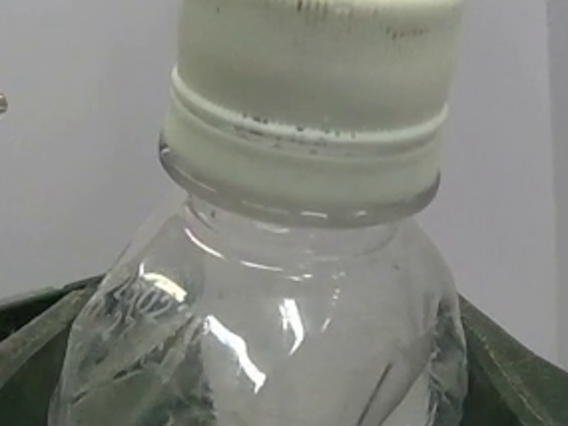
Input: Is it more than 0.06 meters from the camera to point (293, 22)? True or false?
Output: true
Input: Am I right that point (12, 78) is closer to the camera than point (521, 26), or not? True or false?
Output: true
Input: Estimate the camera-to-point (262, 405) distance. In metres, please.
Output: 0.103 meters
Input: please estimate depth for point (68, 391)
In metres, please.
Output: 0.113 meters
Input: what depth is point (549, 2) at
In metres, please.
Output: 0.821 meters
